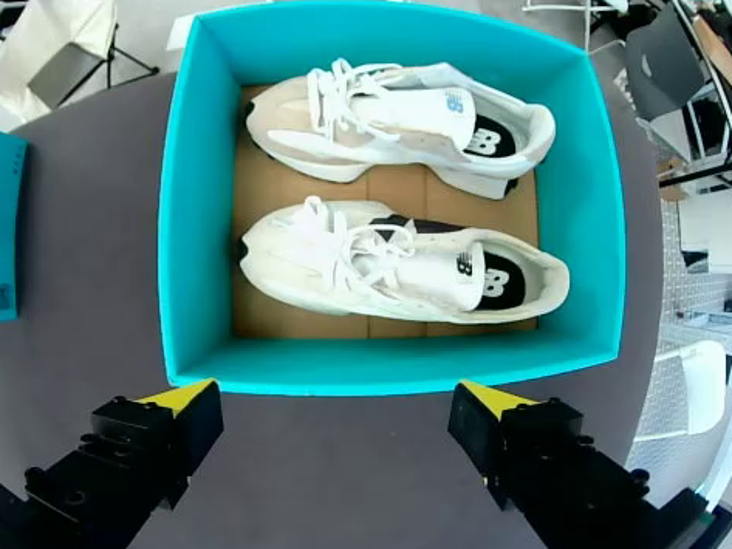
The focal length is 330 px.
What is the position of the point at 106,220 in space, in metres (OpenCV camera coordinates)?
(-0.322, -0.067, 0.307)

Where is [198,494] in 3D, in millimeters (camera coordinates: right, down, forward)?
(-222, 308, 331)

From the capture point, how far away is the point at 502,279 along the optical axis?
30.5 centimetres

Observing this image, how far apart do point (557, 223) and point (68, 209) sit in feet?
2.02

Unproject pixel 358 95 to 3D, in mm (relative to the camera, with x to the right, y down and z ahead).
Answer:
(-4, -154, 251)

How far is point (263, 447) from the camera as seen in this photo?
1.106ft

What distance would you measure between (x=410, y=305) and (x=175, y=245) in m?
0.17

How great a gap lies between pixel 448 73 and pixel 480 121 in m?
0.09

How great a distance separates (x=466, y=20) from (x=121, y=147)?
0.41 m

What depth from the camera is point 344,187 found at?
1.082ft

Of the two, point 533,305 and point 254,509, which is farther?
point 254,509

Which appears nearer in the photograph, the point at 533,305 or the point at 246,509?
the point at 533,305

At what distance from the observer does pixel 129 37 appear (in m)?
0.99

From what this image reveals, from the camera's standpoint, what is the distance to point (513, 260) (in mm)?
298

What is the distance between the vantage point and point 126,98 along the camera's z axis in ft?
0.99

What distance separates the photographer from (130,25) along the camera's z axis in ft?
3.23

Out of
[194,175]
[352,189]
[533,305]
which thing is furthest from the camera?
[352,189]

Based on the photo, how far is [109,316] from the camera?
12.30 inches

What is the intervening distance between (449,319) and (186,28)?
1655 mm

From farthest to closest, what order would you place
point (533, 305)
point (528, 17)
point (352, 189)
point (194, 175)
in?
point (528, 17) > point (352, 189) > point (533, 305) > point (194, 175)

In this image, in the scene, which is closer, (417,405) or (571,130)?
(571,130)

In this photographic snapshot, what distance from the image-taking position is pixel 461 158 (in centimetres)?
24.0

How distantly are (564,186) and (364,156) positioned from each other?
218 millimetres
